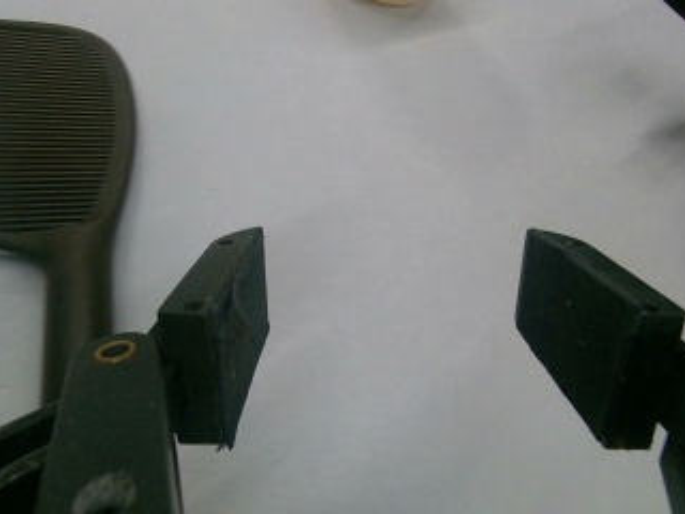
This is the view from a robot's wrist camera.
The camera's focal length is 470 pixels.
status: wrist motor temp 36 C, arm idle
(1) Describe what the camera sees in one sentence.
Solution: Open black gripper jaws over a white surface, with a dark comb with a handle at the left and part of a pale object at the top edge.
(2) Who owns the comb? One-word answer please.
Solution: Unknown
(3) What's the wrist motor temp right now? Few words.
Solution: 36 C
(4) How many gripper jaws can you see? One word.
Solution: Two
(5) Determine the additional camera distance of pixel (604, 95) over pixel (95, 187). Report lengths in millimetres. Format: JSON
Solution: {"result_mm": 184}
